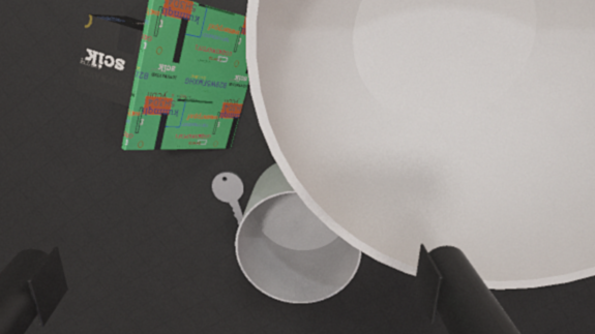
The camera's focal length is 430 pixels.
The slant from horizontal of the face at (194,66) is 50 deg.
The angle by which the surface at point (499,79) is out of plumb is 90 deg.
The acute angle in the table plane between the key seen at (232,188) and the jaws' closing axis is 55 deg.
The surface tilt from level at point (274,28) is 79 deg.
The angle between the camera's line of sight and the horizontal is 72 deg.
